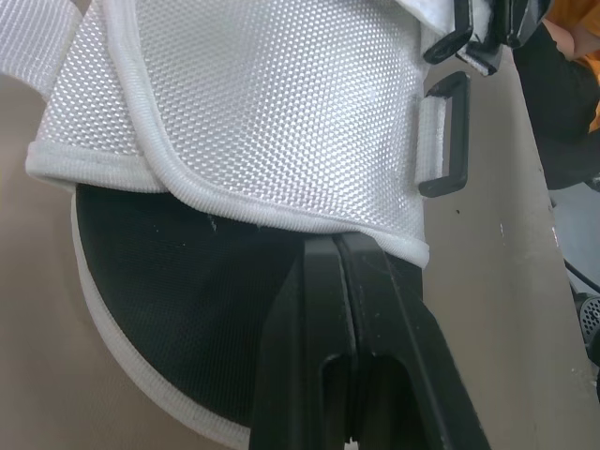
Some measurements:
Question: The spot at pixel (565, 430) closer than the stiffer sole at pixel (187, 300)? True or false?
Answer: False

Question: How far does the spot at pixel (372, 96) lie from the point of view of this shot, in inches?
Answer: About 4.4 in

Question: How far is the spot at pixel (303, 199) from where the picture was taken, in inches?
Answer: About 3.6 in

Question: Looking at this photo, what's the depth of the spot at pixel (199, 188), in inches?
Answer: About 3.4 in

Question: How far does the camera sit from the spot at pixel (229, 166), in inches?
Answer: About 3.5 in

